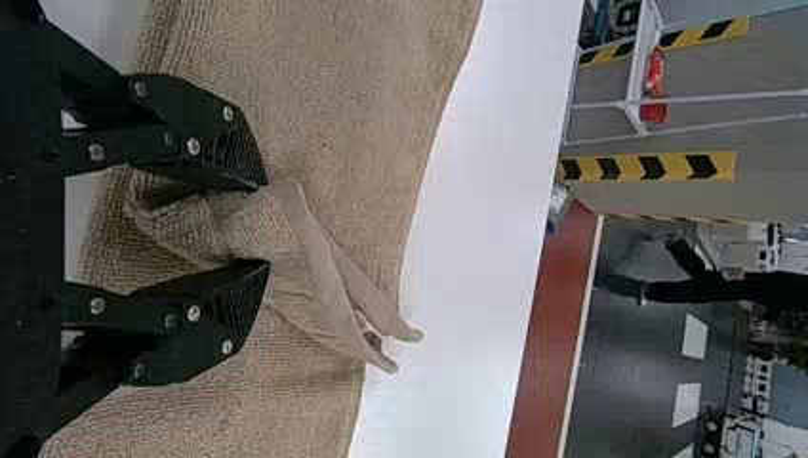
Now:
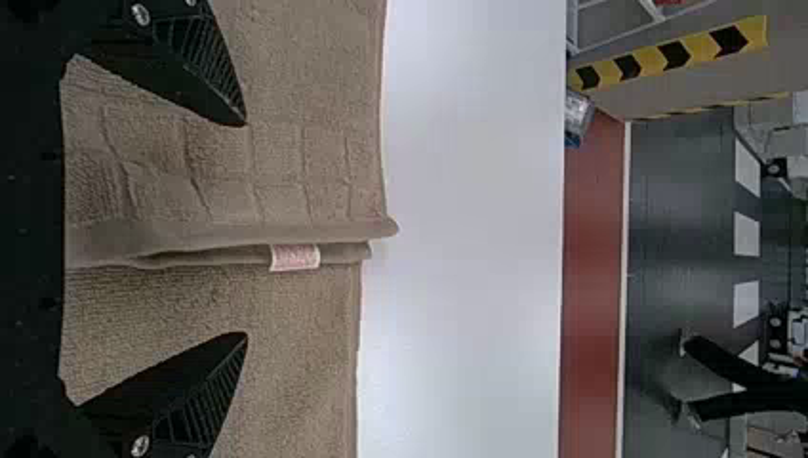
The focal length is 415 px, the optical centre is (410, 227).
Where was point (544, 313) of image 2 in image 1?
out of view
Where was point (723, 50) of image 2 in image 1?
[695, 174]
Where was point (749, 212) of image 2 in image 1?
[701, 316]
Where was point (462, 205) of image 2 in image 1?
[416, 365]
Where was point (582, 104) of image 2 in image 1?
[561, 193]
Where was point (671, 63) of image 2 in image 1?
[648, 175]
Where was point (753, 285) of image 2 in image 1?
[696, 387]
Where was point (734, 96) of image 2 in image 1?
[700, 214]
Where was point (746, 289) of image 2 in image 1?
[688, 389]
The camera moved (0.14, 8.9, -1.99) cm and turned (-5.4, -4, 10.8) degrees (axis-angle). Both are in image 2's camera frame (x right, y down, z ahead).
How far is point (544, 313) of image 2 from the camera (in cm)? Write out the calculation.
Same point in image 1: out of view, so can't triangulate
Estimated depth ≈ 43.2 cm
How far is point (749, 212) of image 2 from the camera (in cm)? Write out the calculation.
Same point in image 1: (701, 316)
Lens distortion: small
Corrected for the turn = (701, 316) rotated by (5.4, 4, -10.8) degrees = (752, 219)
Shift in y = 219 - 212 = 7 px, too small to triangulate
Estimated depth ≈ 581.1 cm
